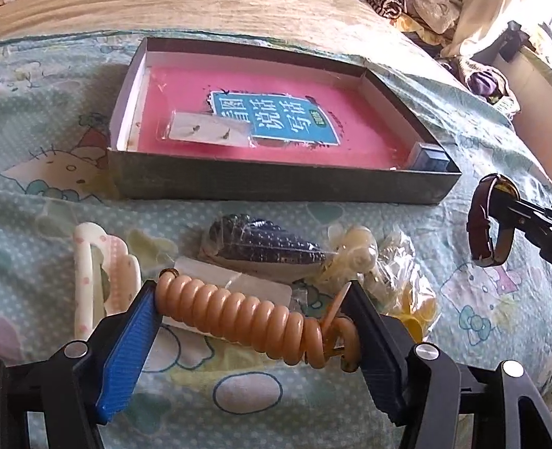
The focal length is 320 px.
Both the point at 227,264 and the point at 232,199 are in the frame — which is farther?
the point at 232,199

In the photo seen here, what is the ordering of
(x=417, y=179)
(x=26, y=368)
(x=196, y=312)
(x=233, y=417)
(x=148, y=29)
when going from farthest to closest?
(x=148, y=29), (x=417, y=179), (x=233, y=417), (x=196, y=312), (x=26, y=368)

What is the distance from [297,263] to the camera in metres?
0.19

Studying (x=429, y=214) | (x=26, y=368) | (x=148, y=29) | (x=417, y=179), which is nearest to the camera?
(x=26, y=368)

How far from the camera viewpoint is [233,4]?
0.60 meters

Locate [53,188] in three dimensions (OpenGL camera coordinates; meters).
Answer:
(-0.155, 0.023, -0.186)

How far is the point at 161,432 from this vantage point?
13.2 centimetres

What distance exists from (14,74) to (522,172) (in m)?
0.77

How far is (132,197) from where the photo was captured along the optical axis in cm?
20.2

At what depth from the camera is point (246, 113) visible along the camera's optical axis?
0.976ft

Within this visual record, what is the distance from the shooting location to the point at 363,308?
0.311ft

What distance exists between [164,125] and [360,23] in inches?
32.73

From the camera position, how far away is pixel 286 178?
0.22 metres

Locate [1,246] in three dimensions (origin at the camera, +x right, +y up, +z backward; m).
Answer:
(-0.172, -0.017, -0.148)

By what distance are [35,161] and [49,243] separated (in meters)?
0.09

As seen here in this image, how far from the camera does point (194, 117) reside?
0.26 metres

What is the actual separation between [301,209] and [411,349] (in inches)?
6.87

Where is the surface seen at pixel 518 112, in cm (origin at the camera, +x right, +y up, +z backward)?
(135.0, 58.3, -131.1)

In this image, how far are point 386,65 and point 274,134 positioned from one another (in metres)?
0.40

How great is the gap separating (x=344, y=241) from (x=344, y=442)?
12.6 centimetres

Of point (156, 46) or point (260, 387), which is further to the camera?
point (156, 46)

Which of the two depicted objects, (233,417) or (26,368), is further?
(233,417)

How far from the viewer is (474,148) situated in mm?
405
